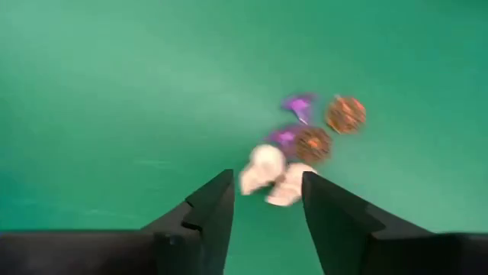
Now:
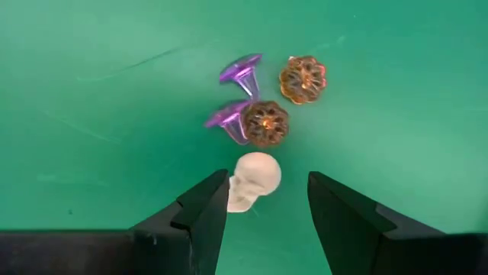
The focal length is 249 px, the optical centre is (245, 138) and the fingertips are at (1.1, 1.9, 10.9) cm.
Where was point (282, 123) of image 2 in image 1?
[325, 145]
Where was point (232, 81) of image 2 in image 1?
[290, 109]
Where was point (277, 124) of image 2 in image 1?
[320, 145]
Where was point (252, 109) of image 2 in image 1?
[302, 131]
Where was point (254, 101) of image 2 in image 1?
[305, 126]
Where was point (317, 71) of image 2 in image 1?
[357, 108]
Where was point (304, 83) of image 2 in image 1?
[346, 116]
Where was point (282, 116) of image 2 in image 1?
[326, 140]
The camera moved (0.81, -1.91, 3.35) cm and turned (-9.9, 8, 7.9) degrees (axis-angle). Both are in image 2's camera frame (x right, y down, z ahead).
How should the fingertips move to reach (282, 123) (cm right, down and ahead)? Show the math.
Match in image 1: (325, 145)
Lens distortion: small
With the camera's turn undone = (325, 145) rotated by (9.9, -8, -7.9) degrees = (286, 94)
Shift in y = 94 - 123 = -29 px
Pixels from centre = 94 - 138 = -44 px
Depth = (focal length * move down - pixels from centre * move ahead) / shift = (249 * (-1.91) - (-44) * 3.35) / (-29) = (-475.59 - (-147.4)) / (-29) = -328.19 / (-29) = 11.3 cm
Right of the camera = (x - centre x) * depth / focal length = (282 - 245) * 11.3 / 249 = 1.7 cm
Down from the camera = (y - centre y) * depth / focal length = (123 - 138) * 11.3 / 249 = -0.7 cm
From the fingertips = (right, down, depth) - fingertips = (1.7, -0.7, 11.3) - (1.1, 1.9, 10.9) = (0.6, -2.6, 0.4) cm
Is that point where the fingertips would close? no
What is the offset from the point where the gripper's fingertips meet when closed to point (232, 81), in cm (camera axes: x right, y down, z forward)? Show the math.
Match in image 1: (290, 109)
Lens distortion: small
With the camera's turn undone = (290, 109) rotated by (9.9, -8, -7.9) degrees = (248, 61)
Shift in y = 61 - 81 = -20 px
Pixels from centre = 61 - 138 = -77 px
Depth = (focal length * move down - pixels from centre * move ahead) / shift = (249 * (-1.91) - (-77) * 3.35) / (-20) = (-475.59 - (-257.95)) / (-20) = -217.64 / (-20) = 10.9 cm
Right of the camera = (x - centre x) * depth / focal length = (232 - 245) * 10.9 / 249 = -0.6 cm
Down from the camera = (y - centre y) * depth / focal length = (81 - 138) * 10.9 / 249 = -2.5 cm
From the fingertips = (right, down, depth) - fingertips = (-0.6, -2.5, 10.9) - (1.1, 1.9, 10.9) = (-1.7, -4.4, 0.0) cm
Is that point where the fingertips would close? no
